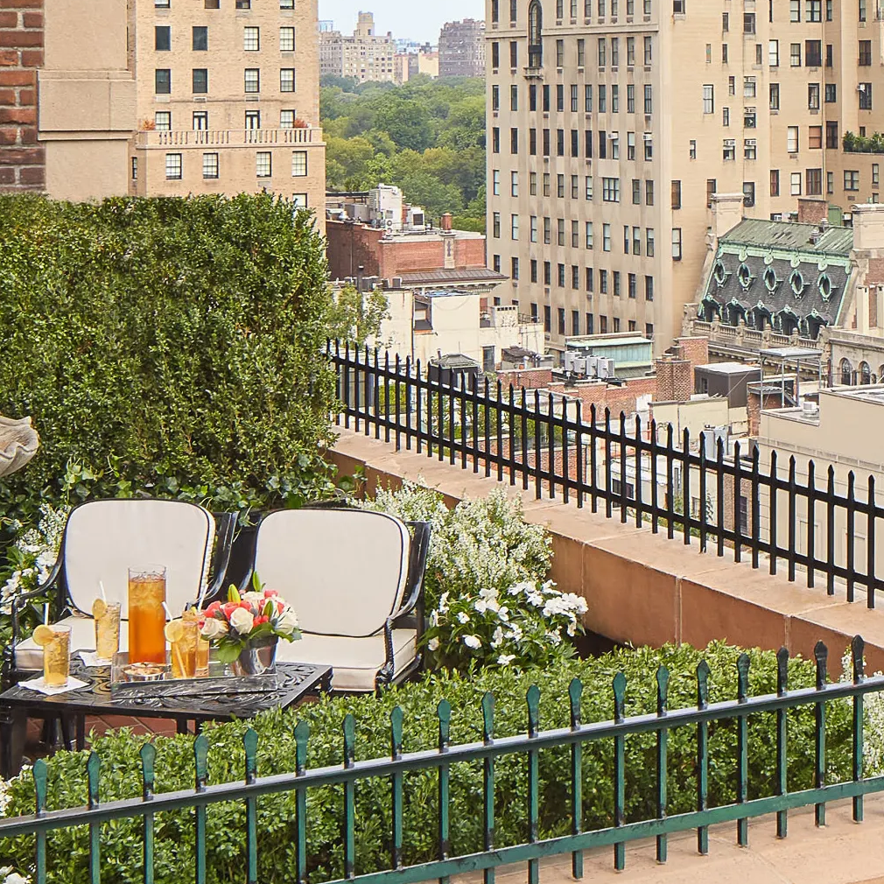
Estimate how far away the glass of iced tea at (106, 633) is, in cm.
829.7
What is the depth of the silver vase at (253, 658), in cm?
814.1
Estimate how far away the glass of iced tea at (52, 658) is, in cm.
810.9
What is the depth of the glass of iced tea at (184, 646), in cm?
810.9
